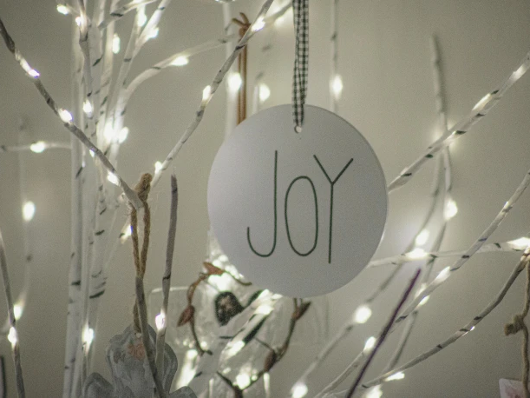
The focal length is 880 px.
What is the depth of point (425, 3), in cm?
58.6
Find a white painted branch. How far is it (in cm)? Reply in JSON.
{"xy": [491, 96], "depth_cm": 44.3}
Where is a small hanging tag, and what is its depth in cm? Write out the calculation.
Pixel: (297, 201)
Opposite edges: (265, 110), (329, 291)
Size in the image = √((329 - 265)² + (291 - 110)²) = 192 px
True size ≈ 9.5 cm
Depth = focal length × true size / size in the image = 880 × 9.5 / 192 = 43.5 cm
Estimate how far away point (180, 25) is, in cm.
63.9
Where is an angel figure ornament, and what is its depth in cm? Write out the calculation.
Pixel: (133, 370)
Opposite edges: (87, 378), (176, 368)
Size in the image = √((176 - 87)² + (378 - 368)²) = 90 px
True size ≈ 4.7 cm
Depth = focal length × true size / size in the image = 880 × 4.7 / 90 = 46.0 cm
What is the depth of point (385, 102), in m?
0.596
